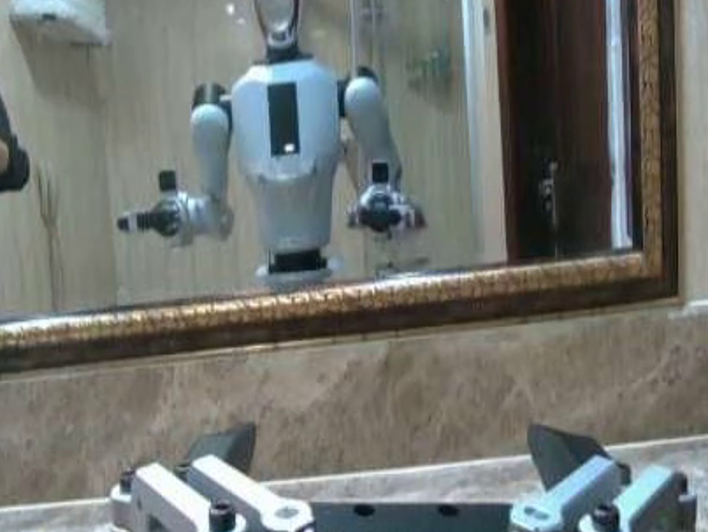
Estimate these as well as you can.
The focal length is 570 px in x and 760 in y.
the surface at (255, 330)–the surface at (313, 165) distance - 0.79 m.
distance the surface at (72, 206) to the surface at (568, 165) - 2.18 m.
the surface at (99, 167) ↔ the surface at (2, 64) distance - 0.70 m.
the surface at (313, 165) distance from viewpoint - 1.45 m.
